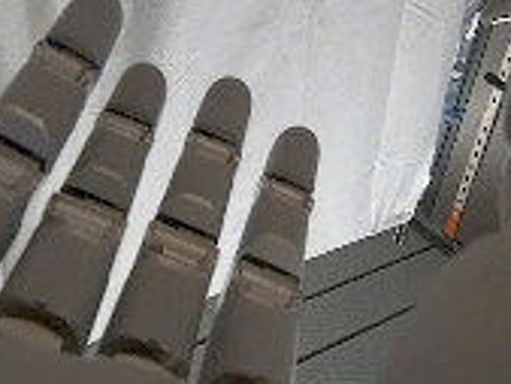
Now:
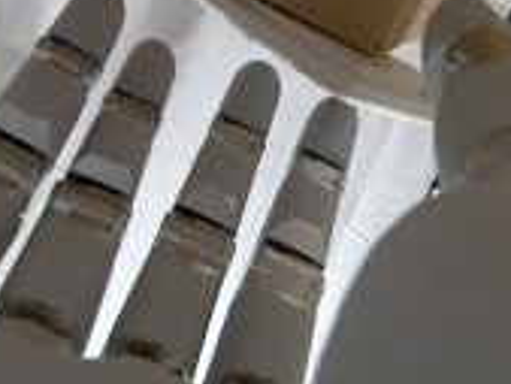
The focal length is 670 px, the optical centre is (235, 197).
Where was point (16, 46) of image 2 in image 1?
out of view
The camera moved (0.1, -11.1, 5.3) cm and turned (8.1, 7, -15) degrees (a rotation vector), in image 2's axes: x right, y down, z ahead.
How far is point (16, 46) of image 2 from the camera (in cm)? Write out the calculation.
In image 1: out of view, so can't triangulate
Depth by eye ≈ 61.1 cm
